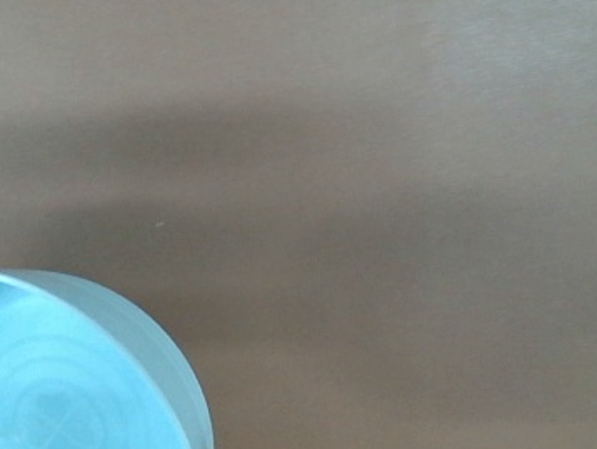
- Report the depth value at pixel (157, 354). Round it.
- 16 cm
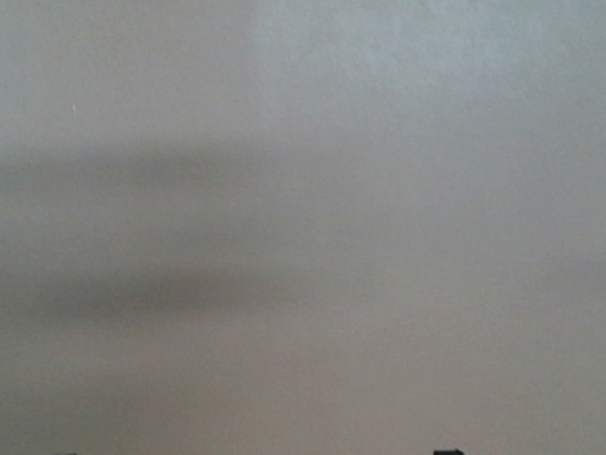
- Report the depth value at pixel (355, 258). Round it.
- 46 cm
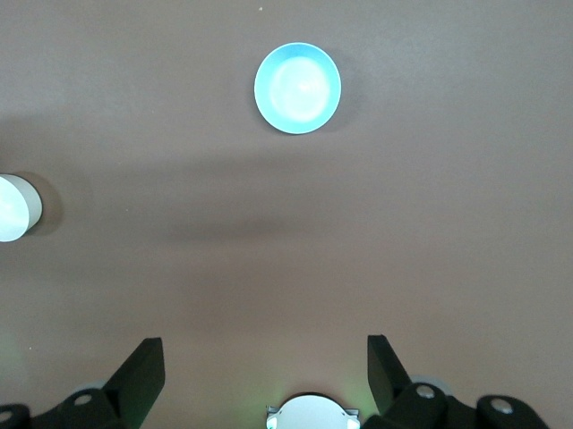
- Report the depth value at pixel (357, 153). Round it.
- 54 cm
